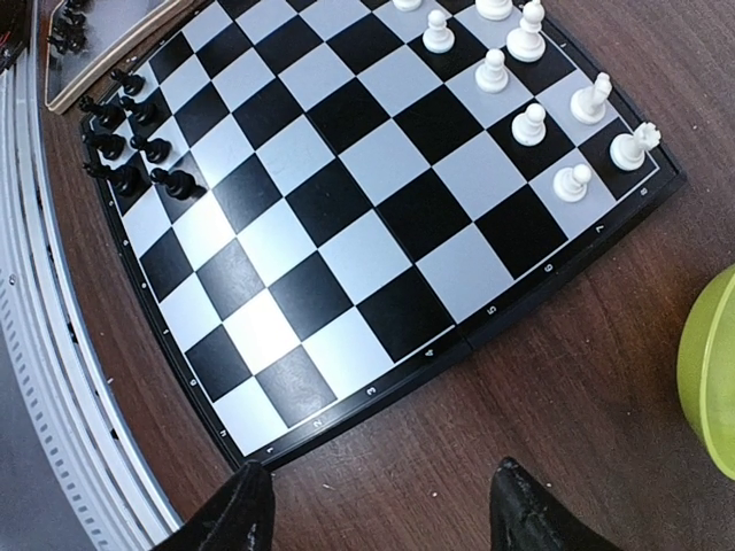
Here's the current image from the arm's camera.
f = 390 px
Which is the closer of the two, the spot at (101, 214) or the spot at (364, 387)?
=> The spot at (364, 387).
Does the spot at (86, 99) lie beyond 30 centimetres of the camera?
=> No.
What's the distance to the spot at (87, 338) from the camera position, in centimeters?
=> 22.8 centimetres.
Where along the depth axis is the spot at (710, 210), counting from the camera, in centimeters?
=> 15.8 centimetres.
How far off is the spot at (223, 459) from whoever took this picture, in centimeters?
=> 20.2 centimetres.
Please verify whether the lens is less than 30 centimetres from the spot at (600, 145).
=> Yes.
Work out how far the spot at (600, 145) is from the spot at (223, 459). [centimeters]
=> 26.5 centimetres.
